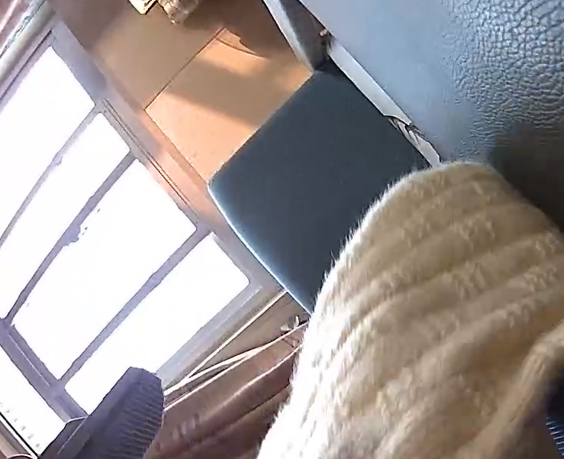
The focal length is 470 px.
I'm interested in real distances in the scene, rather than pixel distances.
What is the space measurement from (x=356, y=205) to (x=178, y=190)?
61.2 centimetres

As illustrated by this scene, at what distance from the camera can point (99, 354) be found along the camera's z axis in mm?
1457

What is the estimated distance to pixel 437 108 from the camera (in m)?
0.183

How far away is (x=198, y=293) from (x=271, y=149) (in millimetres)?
621

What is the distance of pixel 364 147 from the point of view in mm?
797

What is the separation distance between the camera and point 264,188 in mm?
906

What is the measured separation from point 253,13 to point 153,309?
888mm

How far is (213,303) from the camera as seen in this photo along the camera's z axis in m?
1.346

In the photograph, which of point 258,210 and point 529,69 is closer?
point 529,69

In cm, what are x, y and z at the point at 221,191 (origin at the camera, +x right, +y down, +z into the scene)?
(-12.4, -7.7, 95.4)

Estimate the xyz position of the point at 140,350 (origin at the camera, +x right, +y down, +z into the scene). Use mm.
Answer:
(-462, 382, 1424)

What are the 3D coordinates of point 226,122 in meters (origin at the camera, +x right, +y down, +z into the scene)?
(-0.143, -0.265, 1.151)

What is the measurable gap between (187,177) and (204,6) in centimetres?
45.5

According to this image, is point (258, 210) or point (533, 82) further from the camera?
point (258, 210)

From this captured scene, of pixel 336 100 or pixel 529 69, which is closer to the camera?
pixel 529 69

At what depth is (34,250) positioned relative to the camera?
1436 millimetres

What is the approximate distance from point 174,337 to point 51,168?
0.661 metres

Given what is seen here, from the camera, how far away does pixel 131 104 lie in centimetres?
120.9

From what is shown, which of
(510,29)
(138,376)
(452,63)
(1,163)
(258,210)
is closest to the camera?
(510,29)

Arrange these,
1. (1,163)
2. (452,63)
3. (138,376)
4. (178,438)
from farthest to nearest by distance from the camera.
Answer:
(1,163)
(178,438)
(452,63)
(138,376)

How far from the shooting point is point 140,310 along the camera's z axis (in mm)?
1394

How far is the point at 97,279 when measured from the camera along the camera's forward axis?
4.615 feet

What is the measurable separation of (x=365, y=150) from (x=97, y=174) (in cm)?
89.1
